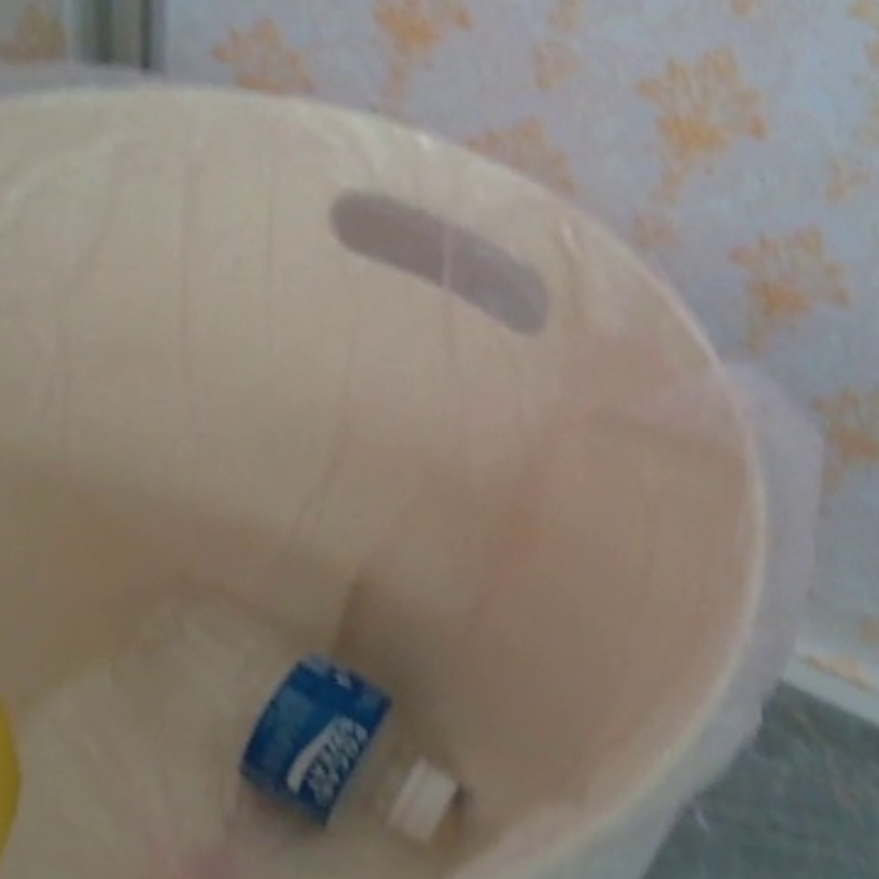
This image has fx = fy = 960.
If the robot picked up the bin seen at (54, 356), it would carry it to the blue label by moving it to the right in the frame.
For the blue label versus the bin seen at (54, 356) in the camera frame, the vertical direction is down.
